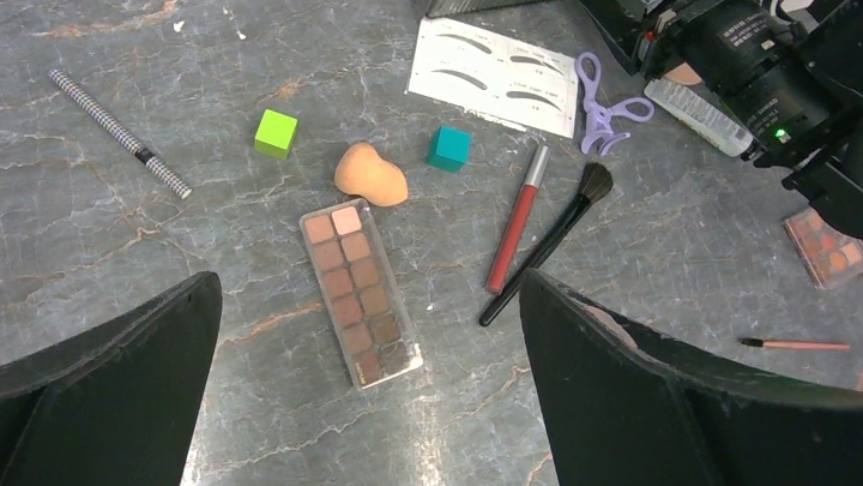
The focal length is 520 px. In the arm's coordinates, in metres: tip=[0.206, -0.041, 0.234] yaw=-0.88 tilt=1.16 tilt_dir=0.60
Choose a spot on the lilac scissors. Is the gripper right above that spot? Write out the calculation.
Lilac scissors: at (601, 113)
Spot straight below the gripper: (307, 327)
Offset right in the picture ≈ 0.247 m
Offset up in the picture ≈ 0.181 m
Picture right, in the arm's axes = (cos(yaw), sin(yaw)) = (cos(-0.88), sin(-0.88)) = (0.637, -0.771)
Picture up, in the arm's axes = (-sin(yaw), cos(yaw)) = (0.771, 0.637)
Move = offset right × picture right + offset up × picture up = 0.247 × (0.637, -0.771) + 0.181 × (0.771, 0.637) = (0.297, -0.075) m
Goal = tip + move = (0.206, -0.041) + (0.297, -0.075) = (0.503, -0.116) m
Length of the move = √(0.297² + (-0.075)²) = 0.306 m
Lined up (within 0.02 m)? 0.306 ≥ 0.02, so no
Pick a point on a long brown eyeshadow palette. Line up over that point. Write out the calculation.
Long brown eyeshadow palette: at (364, 304)
Spot straight below the gripper: (307, 327)
Offset right in the picture ≈ 0.041 m
Offset up in the picture ≈ 0.017 m
Picture right, in the arm's axes = (cos(yaw), sin(yaw)) = (cos(-0.88), sin(-0.88)) = (0.637, -0.771)
Picture up, in the arm's axes = (-sin(yaw), cos(yaw)) = (0.771, 0.637)
Move = offset right × picture right + offset up × picture up = 0.041 × (0.637, -0.771) + 0.017 × (0.771, 0.637) = (0.039, -0.021) m
Goal = tip + move = (0.206, -0.041) + (0.039, -0.021) = (0.245, -0.062) m
Length of the move = √(0.039² + (-0.021)²) = 0.044 m
Lined up to begin with (within 0.02 m)? 0.044 ≥ 0.02, so no
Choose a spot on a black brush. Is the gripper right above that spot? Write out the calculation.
Black brush: at (597, 181)
Spot straight below the gripper: (307, 327)
Offset right in the picture ≈ 0.239 m
Offset up in the picture ≈ 0.120 m
Picture right, in the arm's axes = (cos(yaw), sin(yaw)) = (cos(-0.88), sin(-0.88)) = (0.637, -0.771)
Picture up, in the arm's axes = (-sin(yaw), cos(yaw)) = (0.771, 0.637)
Move = offset right × picture right + offset up × picture up = 0.239 × (0.637, -0.771) + 0.120 × (0.771, 0.637) = (0.245, -0.108) m
Goal = tip + move = (0.206, -0.041) + (0.245, -0.108) = (0.451, -0.149) m
Length of the move = √(0.245² + (-0.108)²) = 0.268 m
Lined up (within 0.02 m)? 0.268 ≥ 0.02, so no
